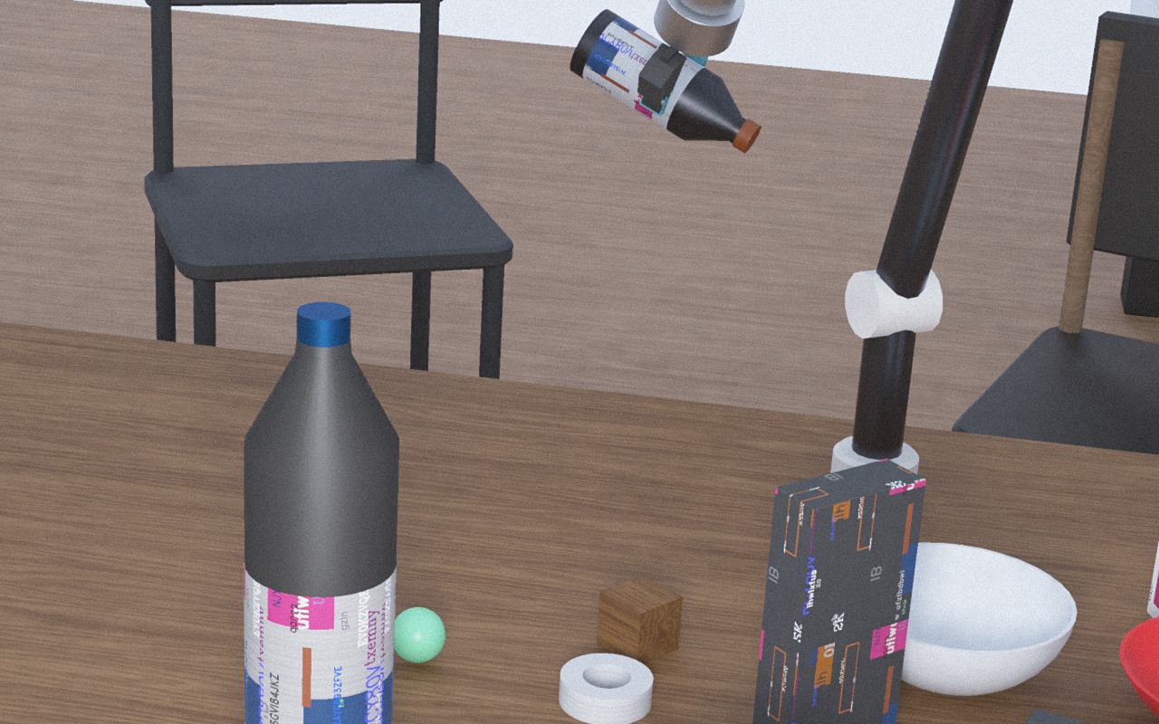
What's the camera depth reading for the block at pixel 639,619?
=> Along the camera's viewing axis, the block at pixel 639,619 is 4.8 feet out.
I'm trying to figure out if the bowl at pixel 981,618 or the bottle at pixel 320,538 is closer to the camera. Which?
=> Depth-wise, of the bowl at pixel 981,618 and the bottle at pixel 320,538, the nearer is the bottle.
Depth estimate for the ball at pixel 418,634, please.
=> The estimated depth of the ball at pixel 418,634 from the camera is 4.8 feet.
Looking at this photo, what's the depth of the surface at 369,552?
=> The photo places the surface at 369,552 at a depth of 4.0 feet.
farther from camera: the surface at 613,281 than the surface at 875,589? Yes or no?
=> Yes.
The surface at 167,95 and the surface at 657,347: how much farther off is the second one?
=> With the surface at 167,95 set to zero depth, the surface at 657,347 sits at 2.6 feet.
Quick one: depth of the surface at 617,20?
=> Looking through the camera, the surface at 617,20 is about 6.7 feet away.
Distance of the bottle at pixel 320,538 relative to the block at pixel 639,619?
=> The estimated distance from the bottle at pixel 320,538 to the block at pixel 639,619 is 1.1 feet.
